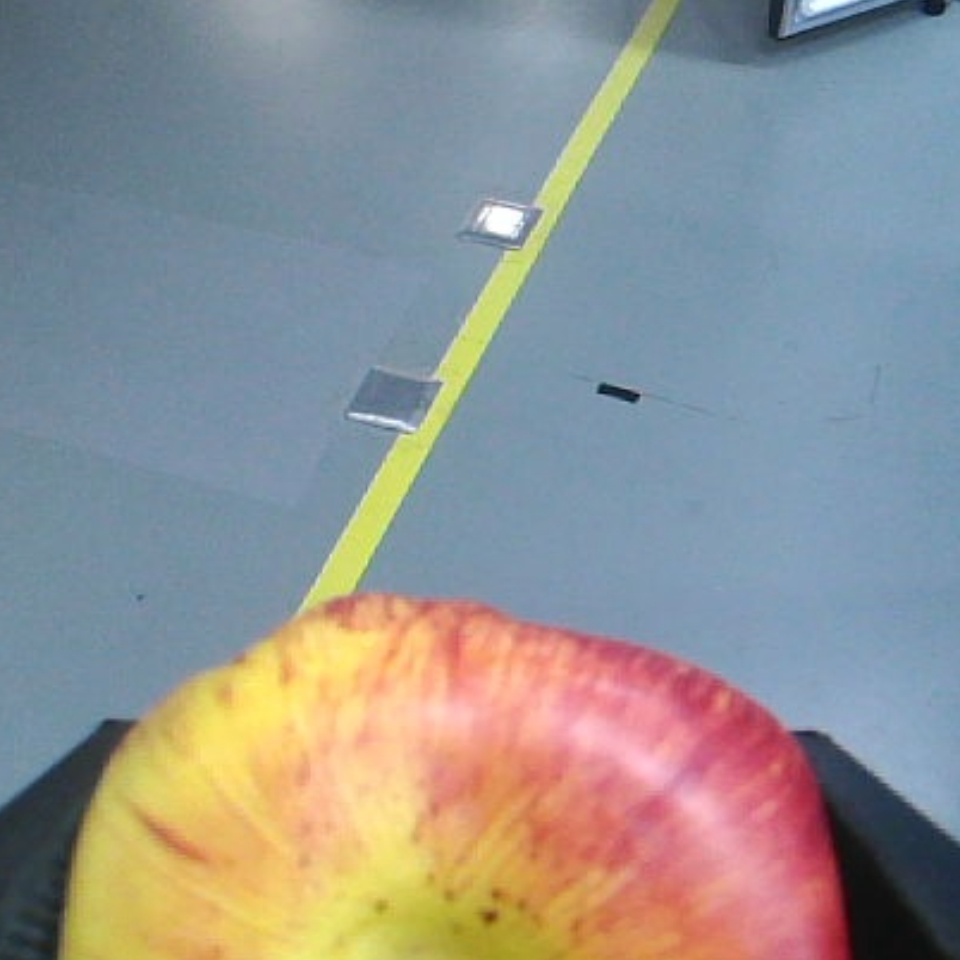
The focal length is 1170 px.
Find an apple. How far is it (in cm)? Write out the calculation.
Position in the image: (438, 863)
Edges: (72, 860), (834, 860)
Span in the image = 834 - 72 = 762 px
Physical span ≈ 6.3 cm
Distance = focal length * physical span / span in the image = 1170 * 6.3 / 762 = 9.7 cm
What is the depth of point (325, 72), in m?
2.36
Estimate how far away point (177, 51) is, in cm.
244.1
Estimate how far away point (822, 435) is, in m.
1.67
